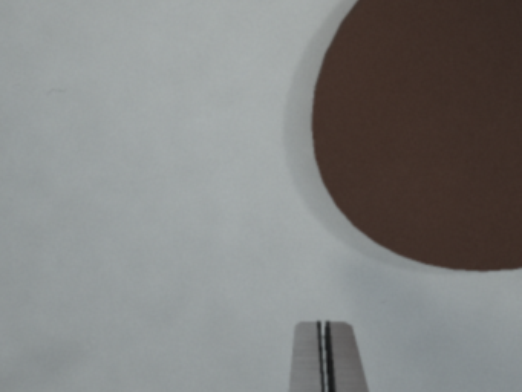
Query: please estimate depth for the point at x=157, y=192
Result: 17.0 cm
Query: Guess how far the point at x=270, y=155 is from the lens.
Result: 16.0 cm
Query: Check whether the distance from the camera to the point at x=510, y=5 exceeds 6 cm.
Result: yes
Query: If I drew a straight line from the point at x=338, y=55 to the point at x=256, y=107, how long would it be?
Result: 2.5 cm
